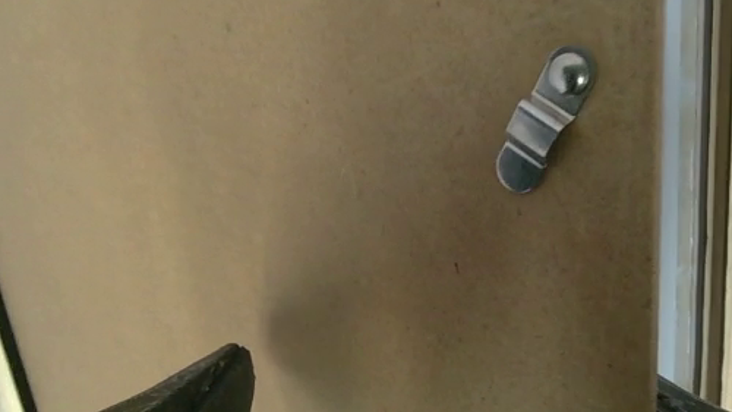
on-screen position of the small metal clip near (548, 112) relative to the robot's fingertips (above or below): Above
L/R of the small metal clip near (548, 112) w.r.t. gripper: Right
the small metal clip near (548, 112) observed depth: 9 cm
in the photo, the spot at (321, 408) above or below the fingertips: Below
